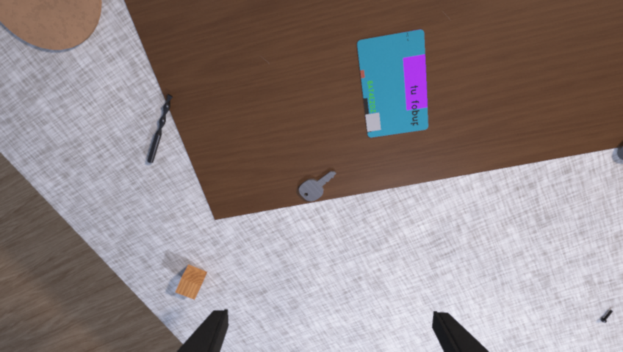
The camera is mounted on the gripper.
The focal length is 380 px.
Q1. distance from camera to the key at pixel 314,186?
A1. 0.374 metres or so.

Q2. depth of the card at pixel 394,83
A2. The camera is 0.328 metres from the card at pixel 394,83.

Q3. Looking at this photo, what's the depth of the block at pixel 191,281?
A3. I'd estimate 0.413 metres.

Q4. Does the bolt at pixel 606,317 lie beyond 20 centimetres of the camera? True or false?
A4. True.

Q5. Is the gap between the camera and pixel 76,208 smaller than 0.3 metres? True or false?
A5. False.

